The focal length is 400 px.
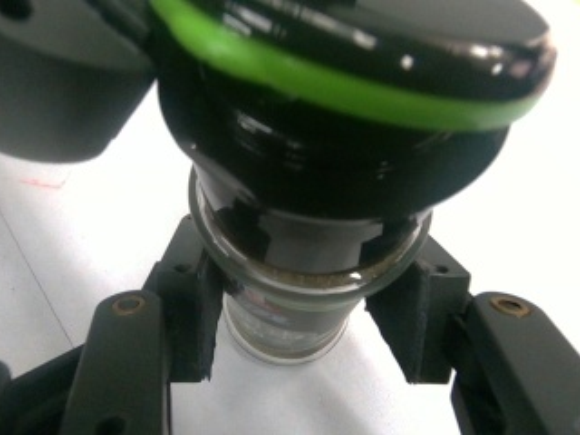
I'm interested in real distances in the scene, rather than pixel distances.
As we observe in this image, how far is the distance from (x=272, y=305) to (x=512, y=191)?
13.9 cm

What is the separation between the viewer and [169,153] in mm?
165

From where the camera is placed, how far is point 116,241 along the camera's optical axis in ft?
0.47

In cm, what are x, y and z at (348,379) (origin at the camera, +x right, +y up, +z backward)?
(1.8, -5.2, -12.7)

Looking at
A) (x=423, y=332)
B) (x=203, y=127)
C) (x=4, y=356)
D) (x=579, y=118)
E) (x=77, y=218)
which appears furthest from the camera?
(x=579, y=118)

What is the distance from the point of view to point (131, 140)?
16.7cm

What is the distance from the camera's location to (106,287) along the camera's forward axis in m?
0.14

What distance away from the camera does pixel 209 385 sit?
123 mm

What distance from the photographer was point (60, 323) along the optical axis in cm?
12.8

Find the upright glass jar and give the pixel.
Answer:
(287, 314)

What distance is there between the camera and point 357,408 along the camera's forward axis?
123 mm

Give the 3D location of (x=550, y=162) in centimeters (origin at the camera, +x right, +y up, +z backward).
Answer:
(10.9, 2.3, -17.5)

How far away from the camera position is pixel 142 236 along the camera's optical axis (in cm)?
14.6

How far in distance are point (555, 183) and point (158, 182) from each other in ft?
0.53

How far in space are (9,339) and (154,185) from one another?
0.243 ft

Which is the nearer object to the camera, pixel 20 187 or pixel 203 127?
pixel 203 127

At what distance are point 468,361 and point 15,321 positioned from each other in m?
0.14

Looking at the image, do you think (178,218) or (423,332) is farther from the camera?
(178,218)
